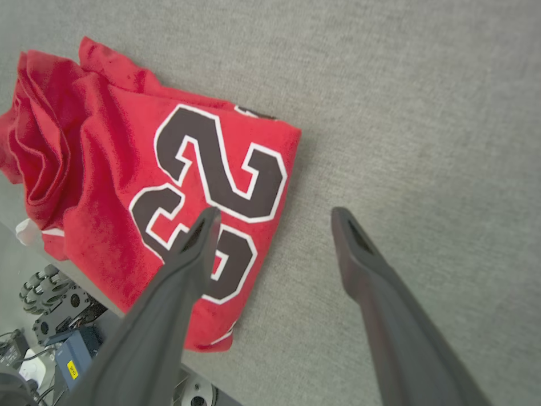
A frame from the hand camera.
Q: Which of pixel (250, 156) and pixel (263, 63) is the camera farther from?
A: pixel (263, 63)
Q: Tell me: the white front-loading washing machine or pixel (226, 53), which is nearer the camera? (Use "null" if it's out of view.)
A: null
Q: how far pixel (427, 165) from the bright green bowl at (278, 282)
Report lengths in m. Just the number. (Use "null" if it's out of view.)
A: null
